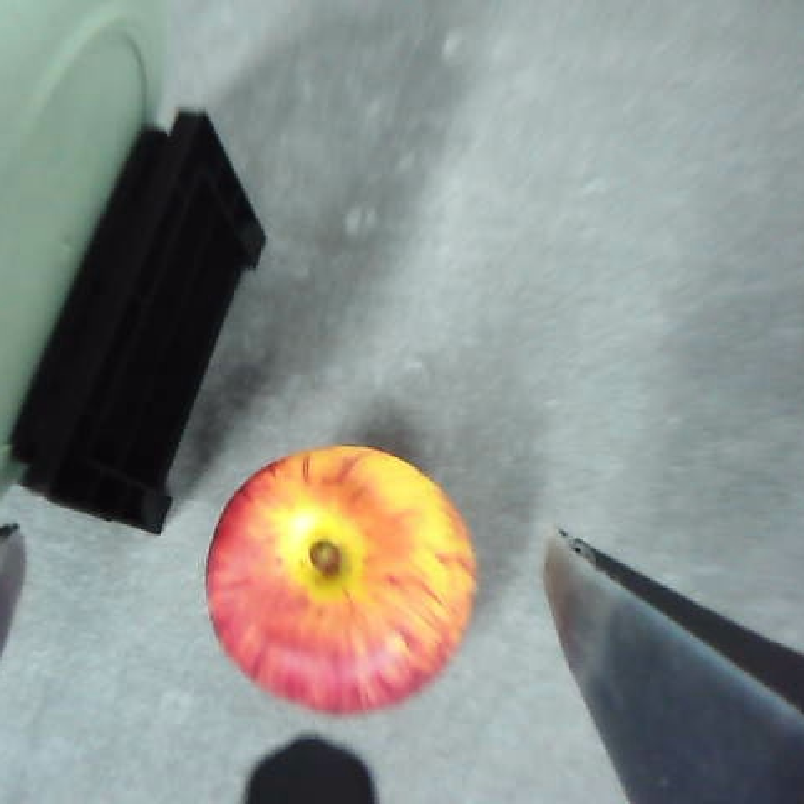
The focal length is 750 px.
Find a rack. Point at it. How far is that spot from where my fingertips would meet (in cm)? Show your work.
Where the fingertips would meet: at (300, 545), depth ≈ 13.4 cm
Rack: at (141, 327), depth ≈ 21.8 cm
Forward = object depth - fingertip depth = 21.8 - 13.4 = 8.4 cm
Right of the fingertips ≈ -4.6 cm
Down from the fingertips ≈ -4.7 cm
Total distance = √(forward² + right² + down²) = √(8.4² + (-4.6)² + (-4.7)²) = 10.7 cm
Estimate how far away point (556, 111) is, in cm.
28.3
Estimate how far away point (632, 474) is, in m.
0.24
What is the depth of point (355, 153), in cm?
29.4
